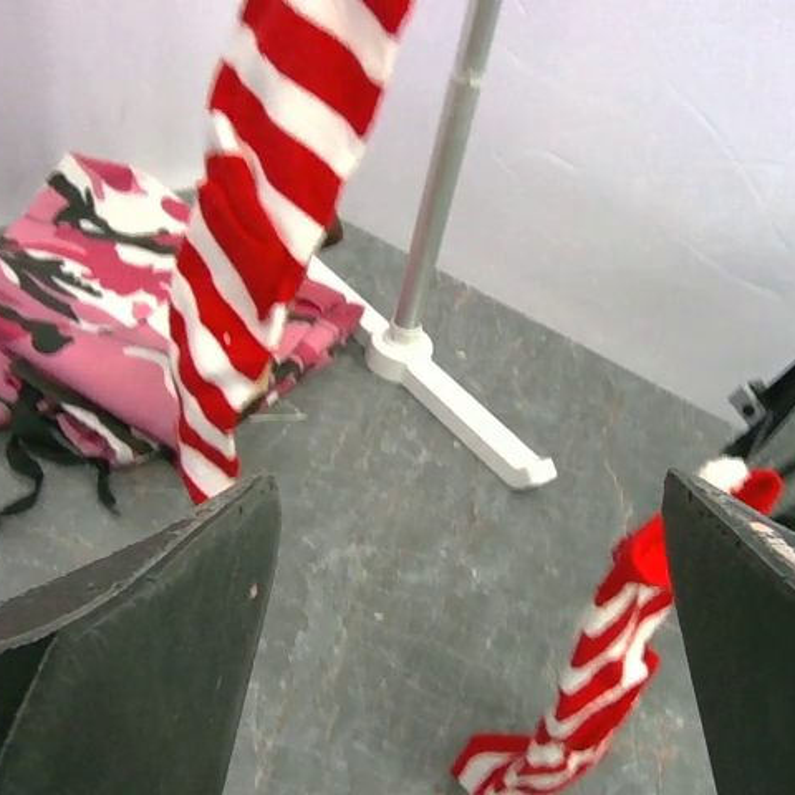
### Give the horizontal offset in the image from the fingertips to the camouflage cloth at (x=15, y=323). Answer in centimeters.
left by 28.7 cm

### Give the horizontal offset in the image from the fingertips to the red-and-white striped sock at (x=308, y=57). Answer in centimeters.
left by 4.7 cm

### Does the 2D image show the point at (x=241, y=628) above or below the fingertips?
below

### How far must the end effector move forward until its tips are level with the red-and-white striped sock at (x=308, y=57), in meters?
0.132 m

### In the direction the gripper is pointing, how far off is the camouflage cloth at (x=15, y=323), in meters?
0.242 m

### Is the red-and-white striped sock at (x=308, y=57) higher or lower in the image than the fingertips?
higher

